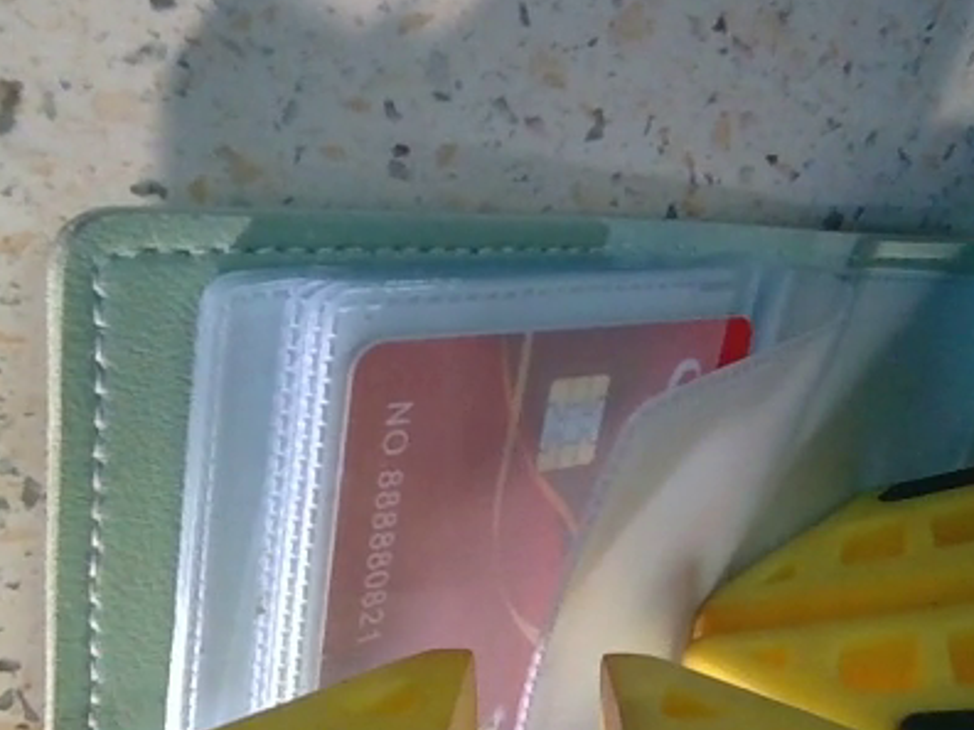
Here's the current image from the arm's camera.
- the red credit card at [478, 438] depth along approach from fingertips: 1.9 cm
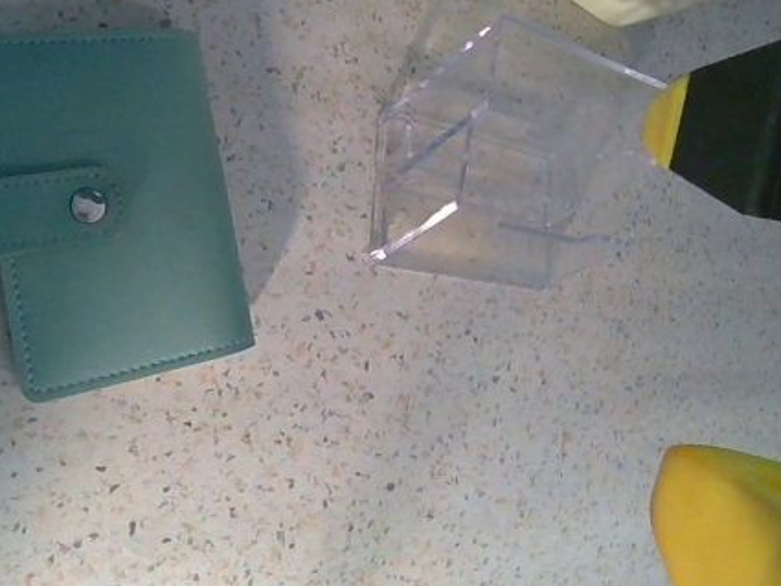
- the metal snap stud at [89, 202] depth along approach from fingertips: 11.3 cm
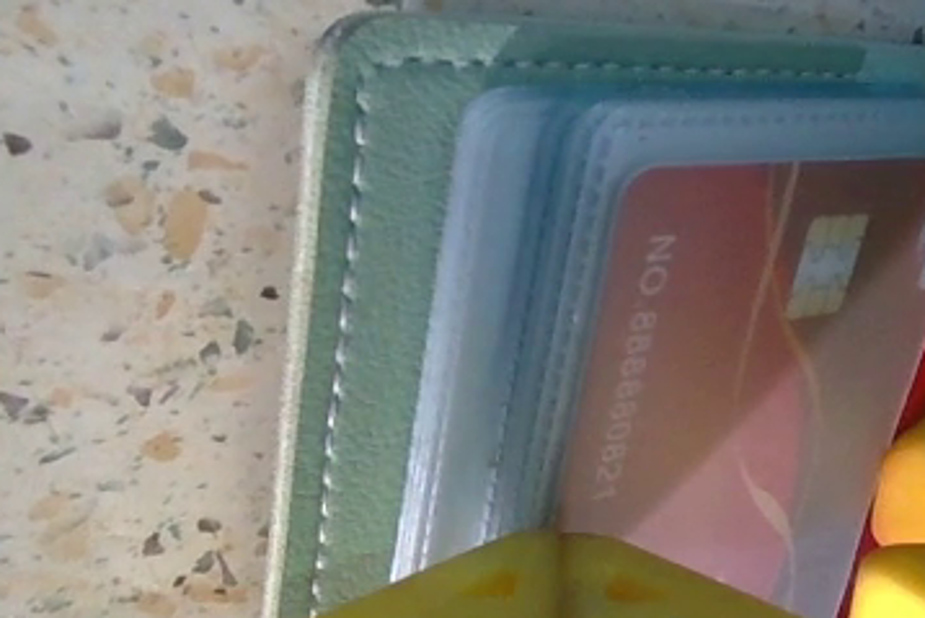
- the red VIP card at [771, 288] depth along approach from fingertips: 1.5 cm
